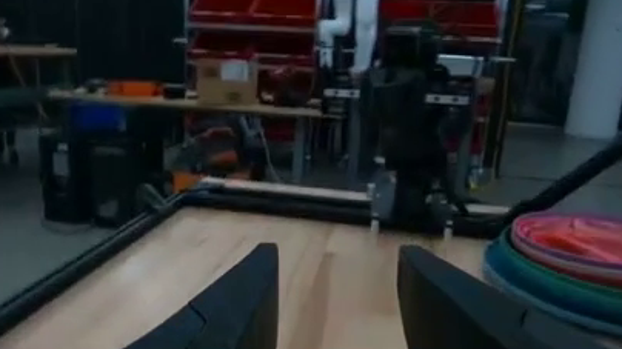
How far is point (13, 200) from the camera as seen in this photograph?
3799mm

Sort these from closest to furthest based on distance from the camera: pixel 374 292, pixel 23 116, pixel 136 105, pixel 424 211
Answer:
pixel 374 292, pixel 424 211, pixel 136 105, pixel 23 116

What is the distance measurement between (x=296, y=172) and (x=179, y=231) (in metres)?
2.978

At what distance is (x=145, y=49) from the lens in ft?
13.856

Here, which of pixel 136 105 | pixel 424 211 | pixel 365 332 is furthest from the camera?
pixel 136 105

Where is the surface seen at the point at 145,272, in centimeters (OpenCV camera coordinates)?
(-19.5, 11.6, 57.8)

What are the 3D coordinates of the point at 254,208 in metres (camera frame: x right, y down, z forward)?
(-0.093, 0.056, 0.816)

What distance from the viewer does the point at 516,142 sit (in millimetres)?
5185

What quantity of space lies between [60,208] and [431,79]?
337.1cm

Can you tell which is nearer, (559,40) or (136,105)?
(136,105)

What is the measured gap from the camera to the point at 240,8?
3965 mm

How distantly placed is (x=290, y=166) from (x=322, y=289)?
3.218 meters

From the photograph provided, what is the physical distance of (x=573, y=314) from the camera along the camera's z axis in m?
0.499

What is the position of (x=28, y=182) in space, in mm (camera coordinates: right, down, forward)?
(-2463, 68, 4275)

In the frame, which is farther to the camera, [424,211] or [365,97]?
[424,211]

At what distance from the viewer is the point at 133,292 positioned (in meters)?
0.530

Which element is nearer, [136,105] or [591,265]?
[591,265]

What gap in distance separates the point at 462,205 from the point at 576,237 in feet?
0.717

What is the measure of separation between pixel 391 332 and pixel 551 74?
536.7 cm

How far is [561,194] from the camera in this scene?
2.442 feet

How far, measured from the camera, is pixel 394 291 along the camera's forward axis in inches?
22.49

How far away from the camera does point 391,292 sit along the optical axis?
1.858 feet

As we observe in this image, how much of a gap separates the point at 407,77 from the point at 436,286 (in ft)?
1.712
